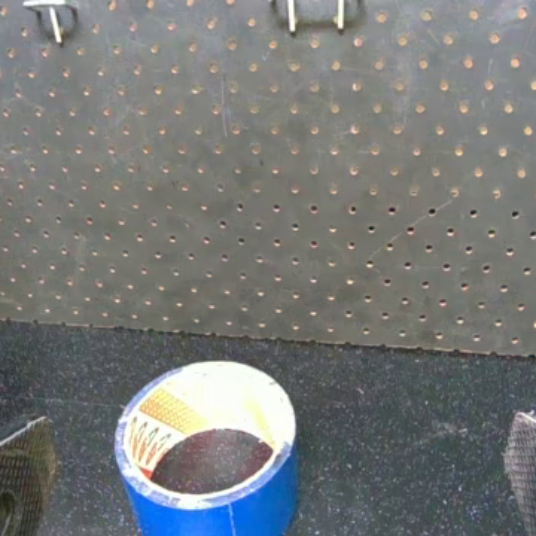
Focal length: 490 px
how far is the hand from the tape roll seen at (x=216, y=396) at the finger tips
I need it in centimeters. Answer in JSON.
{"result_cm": 18.8}

